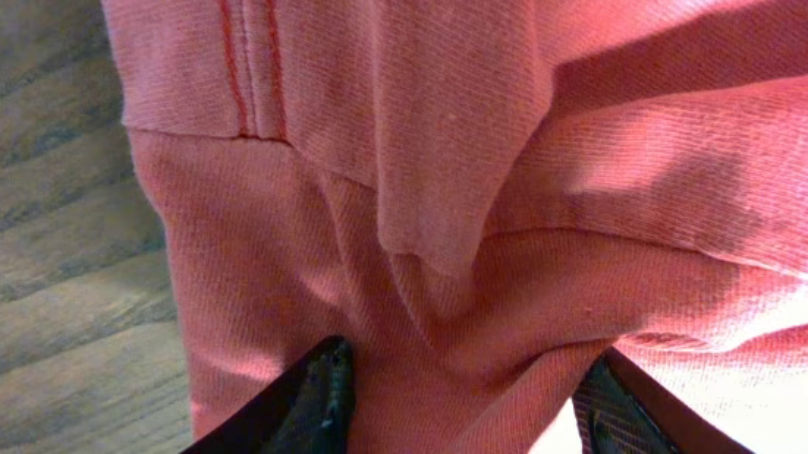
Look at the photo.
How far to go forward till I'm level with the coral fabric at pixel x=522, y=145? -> Approx. 0.2 in.
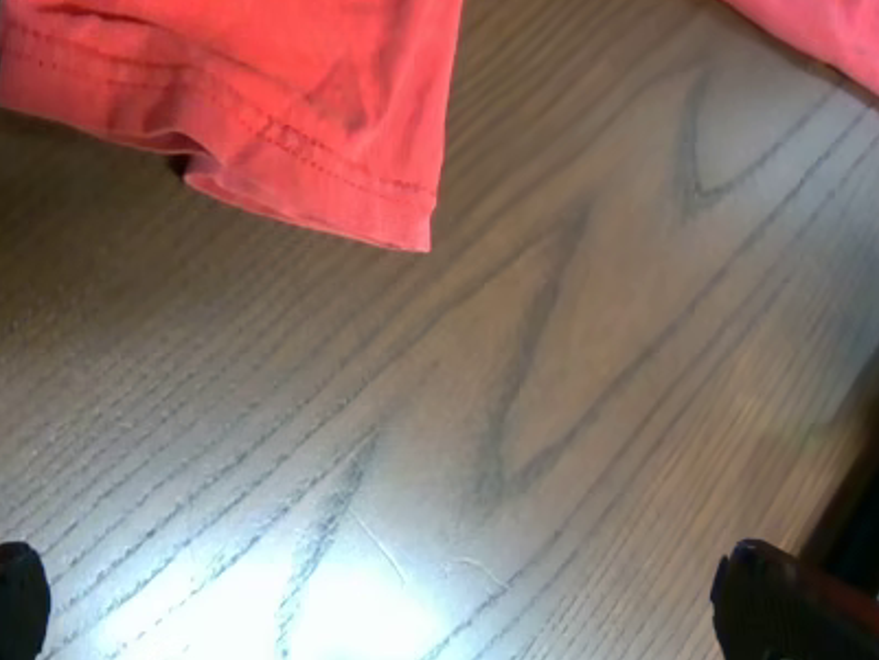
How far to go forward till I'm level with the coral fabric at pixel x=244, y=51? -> Approx. 5.2 in.
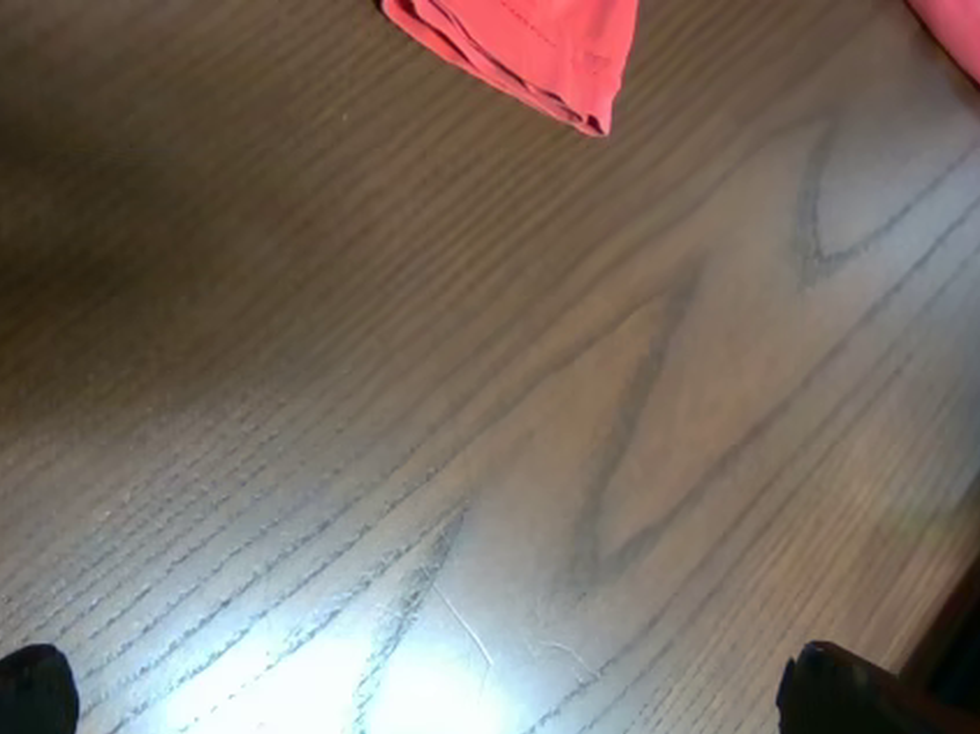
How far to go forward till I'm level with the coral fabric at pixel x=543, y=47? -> Approx. 6.5 in.
